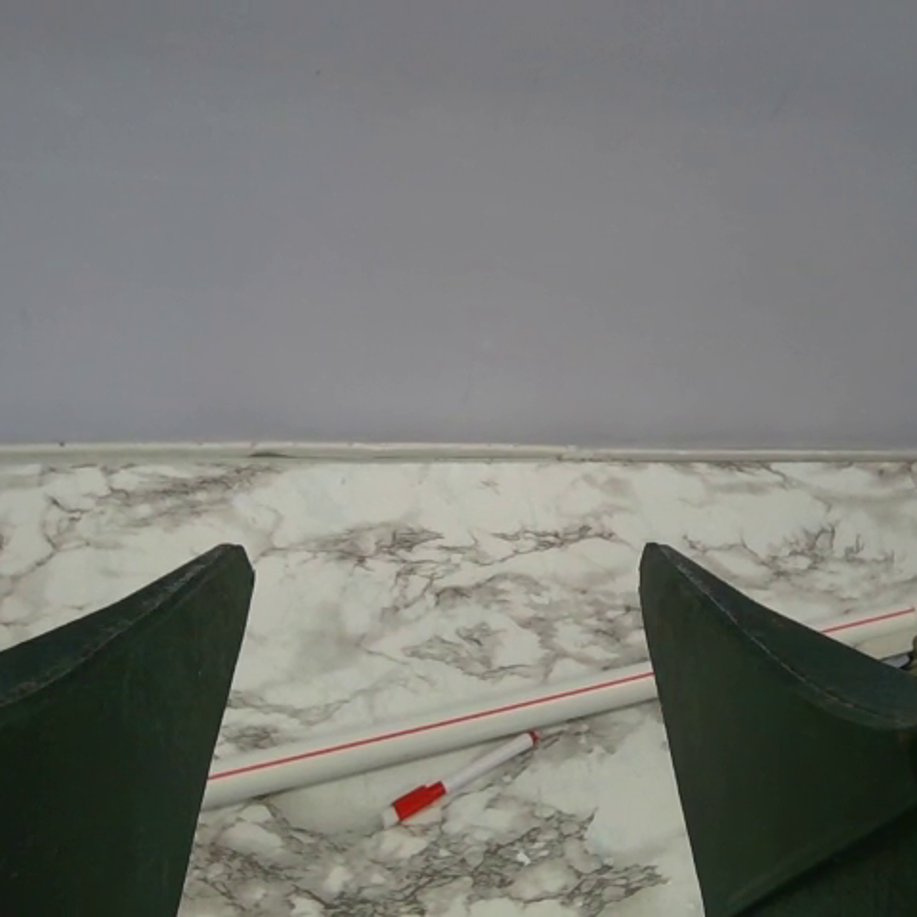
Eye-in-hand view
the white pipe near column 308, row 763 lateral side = Left
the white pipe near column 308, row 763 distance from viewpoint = 458mm
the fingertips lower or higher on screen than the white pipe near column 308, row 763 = Higher
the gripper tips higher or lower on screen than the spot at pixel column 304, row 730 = Higher
